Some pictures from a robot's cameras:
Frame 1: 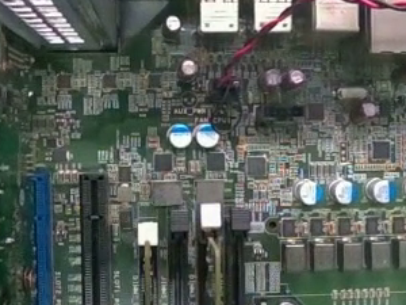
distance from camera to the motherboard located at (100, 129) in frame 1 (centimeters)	19
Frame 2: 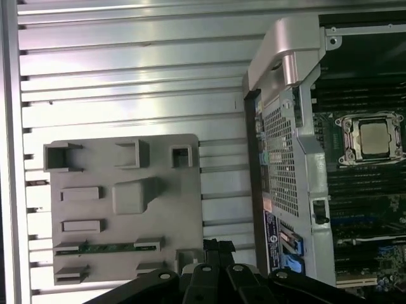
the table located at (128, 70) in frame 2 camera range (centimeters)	38
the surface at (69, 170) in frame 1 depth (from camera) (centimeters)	19
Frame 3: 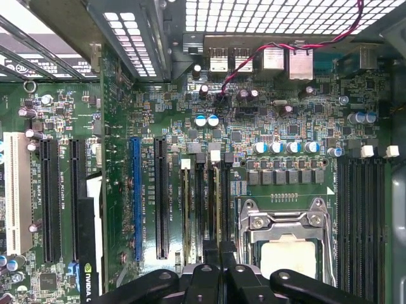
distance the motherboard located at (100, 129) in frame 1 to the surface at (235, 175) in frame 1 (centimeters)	5
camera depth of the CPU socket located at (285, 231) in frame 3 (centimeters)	19
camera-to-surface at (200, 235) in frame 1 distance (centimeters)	19
